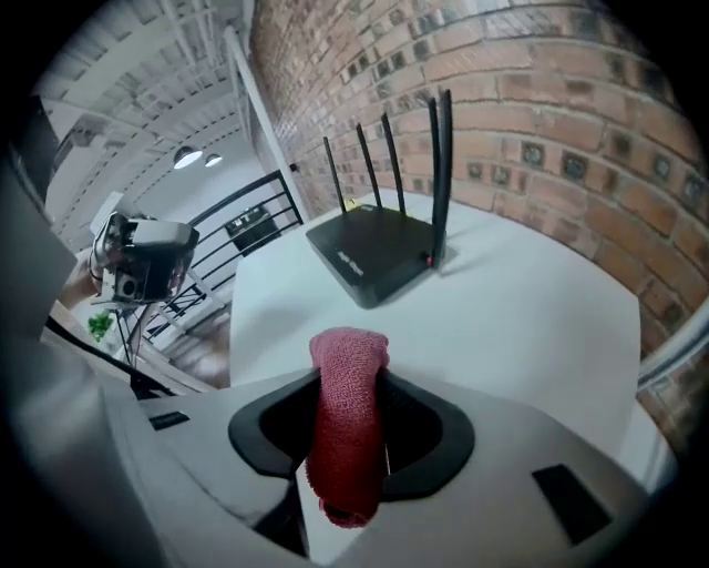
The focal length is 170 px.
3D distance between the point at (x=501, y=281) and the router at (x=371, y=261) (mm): 195
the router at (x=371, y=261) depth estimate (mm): 230
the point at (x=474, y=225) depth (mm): 302
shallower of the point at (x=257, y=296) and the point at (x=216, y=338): point at (x=257, y=296)
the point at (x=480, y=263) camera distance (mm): 231
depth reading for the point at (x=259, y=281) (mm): 366
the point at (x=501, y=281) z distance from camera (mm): 197
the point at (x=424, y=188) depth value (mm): 461
